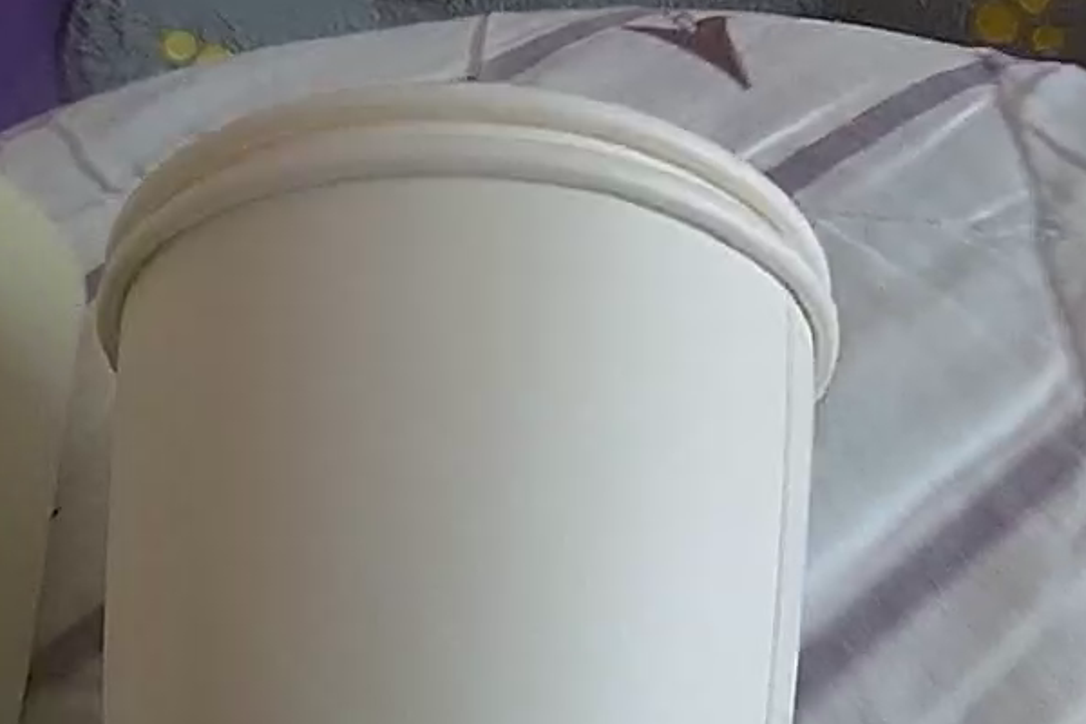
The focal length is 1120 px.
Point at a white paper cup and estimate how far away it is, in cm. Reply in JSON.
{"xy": [476, 373], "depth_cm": 7.8}
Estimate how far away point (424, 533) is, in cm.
7.7
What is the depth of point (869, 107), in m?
0.191
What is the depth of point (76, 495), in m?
0.174
